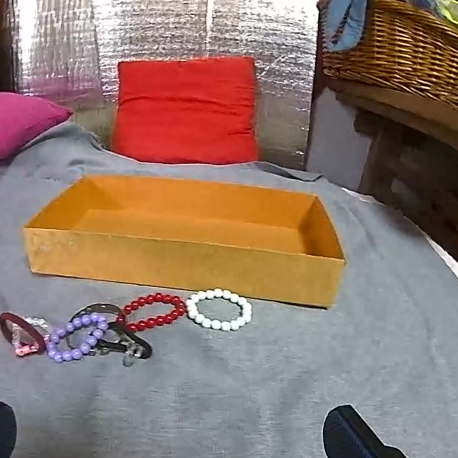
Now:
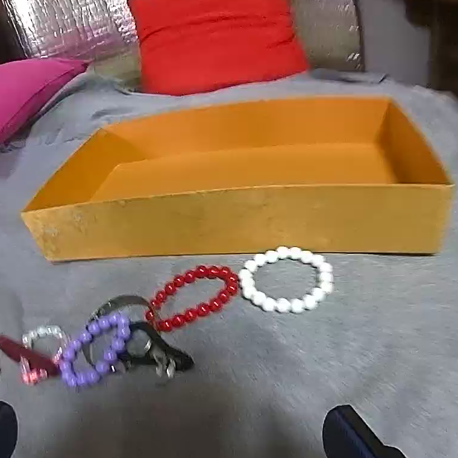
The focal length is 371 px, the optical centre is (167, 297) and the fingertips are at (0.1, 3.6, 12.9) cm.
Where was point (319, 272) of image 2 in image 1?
[243, 308]
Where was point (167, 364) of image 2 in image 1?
[135, 350]
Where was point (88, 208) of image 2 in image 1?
[80, 235]
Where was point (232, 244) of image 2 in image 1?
[181, 282]
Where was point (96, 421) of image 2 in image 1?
[75, 384]
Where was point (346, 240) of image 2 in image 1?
[264, 290]
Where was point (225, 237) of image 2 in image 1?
[176, 276]
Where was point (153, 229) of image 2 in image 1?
[124, 261]
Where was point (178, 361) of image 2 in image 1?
[144, 349]
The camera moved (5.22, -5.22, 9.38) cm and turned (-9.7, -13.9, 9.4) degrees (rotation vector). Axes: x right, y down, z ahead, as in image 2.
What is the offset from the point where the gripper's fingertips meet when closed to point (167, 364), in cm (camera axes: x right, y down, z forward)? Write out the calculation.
In image 1: (135, 350)
Lens distortion: small
Without the rotation = (135, 350) rotated by (9.7, 13.9, -9.4) degrees = (229, 284)
Parallax in y = 284 - 364 = -80 px
Pixels from centre = 284 - 297 = -13 px
Depth = (focal length * move down - pixels from centre * move ahead) / parallax = (371 * (-5.22) - (-13) * 9.38) / (-80) = (-1936.62 - (-121.94)) / (-80) = -1814.68 / (-80) = 22.7 cm
Right of the camera = (x - centre x) * depth / focal length = (167 - 167) * 22.7 / 371 = 0.0 cm
Down from the camera = (y - centre y) * depth / focal length = (364 - 297) * 22.7 / 371 = 4.1 cm
Offset = (right, down, depth) - fingertips = (0.0, 4.1, 22.7) - (0.1, 3.6, 12.9) = (-0.1, 0.5, 9.8) cm
Between the fingers? no
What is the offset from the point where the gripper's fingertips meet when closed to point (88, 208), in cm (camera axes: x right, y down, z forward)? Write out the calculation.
In image 1: (80, 235)
Lens distortion: small
Without the rotation = (80, 235) rotated by (9.7, 13.9, -9.4) degrees = (156, 179)
Parallax in x = 156 - 88 = 68 px
Pixels from centre = 156 - 167 = -11 px
Depth = (focal length * move right - pixels from centre * move ahead) / parallax = (371 * 5.22 - (-11) * 9.38) / 68 = (1936.62 - (-103.18)) / 68 = 2039.8 / 68 = 30.0 cm
Right of the camera ~ -6.6 cm
Down from the camera ~ -7.5 cm
Offset = (right, down, depth) - fingertips = (-6.6, -7.5, 30.0) - (0.1, 3.6, 12.9) = (-6.7, -11.1, 17.1) cm
Between the fingers? no
